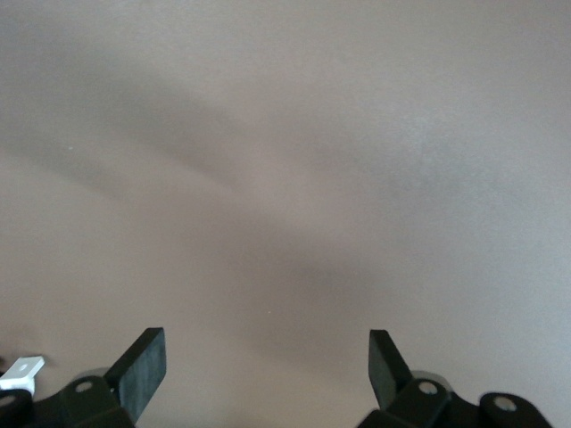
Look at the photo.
- Where along the depth axis is pixel (540,150), counting from the camera? Measure in inches.
- 10.2 in.
- Where along the depth axis is pixel (123,98), counting from the camera? Measure in inches.
- 9.1 in.
- Where along the depth axis is pixel (331,163), counting from the camera? Measure in inches.
- 10.1 in.
